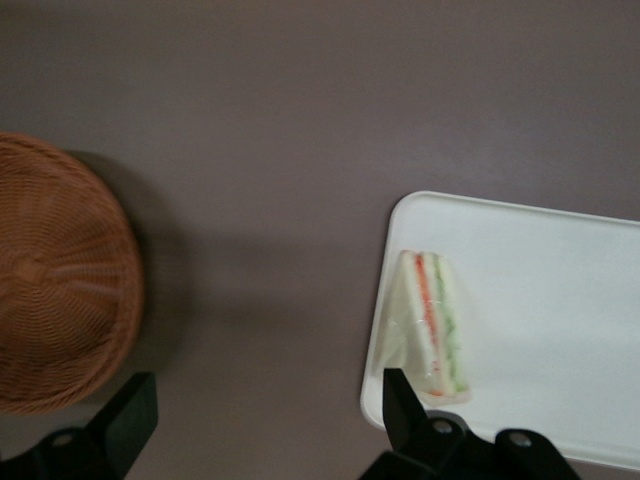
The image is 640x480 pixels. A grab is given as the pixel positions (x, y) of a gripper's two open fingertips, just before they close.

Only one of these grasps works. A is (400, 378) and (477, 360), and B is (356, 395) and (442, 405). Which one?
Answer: A

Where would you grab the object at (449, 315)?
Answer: [[398, 352], [481, 360]]

